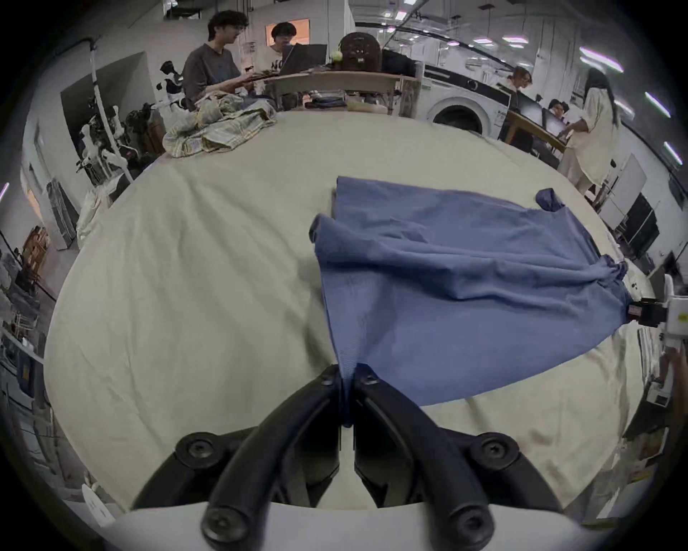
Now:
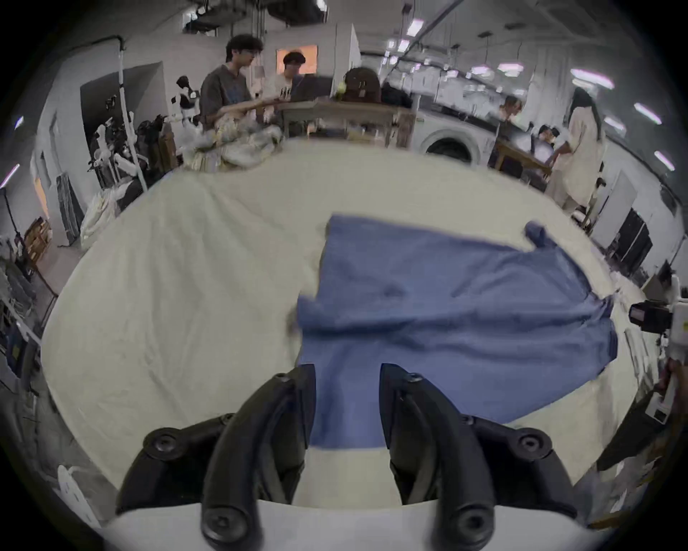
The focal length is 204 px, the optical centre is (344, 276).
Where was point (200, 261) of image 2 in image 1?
[176, 271]
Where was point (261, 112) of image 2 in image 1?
[251, 88]
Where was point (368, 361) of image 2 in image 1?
hidden
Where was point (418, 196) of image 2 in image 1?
[434, 171]
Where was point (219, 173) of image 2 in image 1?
[202, 156]
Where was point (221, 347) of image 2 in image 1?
[207, 385]
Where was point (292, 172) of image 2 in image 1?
[284, 147]
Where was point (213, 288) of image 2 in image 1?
[191, 308]
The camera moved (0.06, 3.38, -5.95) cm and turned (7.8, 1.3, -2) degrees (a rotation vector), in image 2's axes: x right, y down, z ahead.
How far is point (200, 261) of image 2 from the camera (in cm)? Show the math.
Same point in image 1: (176, 271)
Lens distortion: too large to triangulate
Depth ~ 24.5 cm
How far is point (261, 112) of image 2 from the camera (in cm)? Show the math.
Same point in image 1: (251, 88)
Lens distortion: too large to triangulate
Depth ~ 95.1 cm
